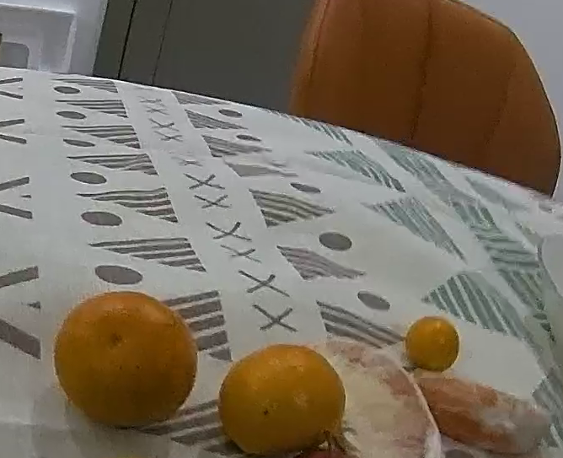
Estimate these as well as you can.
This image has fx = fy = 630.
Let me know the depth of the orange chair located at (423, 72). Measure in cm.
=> 85
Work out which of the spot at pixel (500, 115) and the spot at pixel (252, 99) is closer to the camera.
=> spot at pixel (500, 115)
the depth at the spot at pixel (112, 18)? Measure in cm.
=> 154
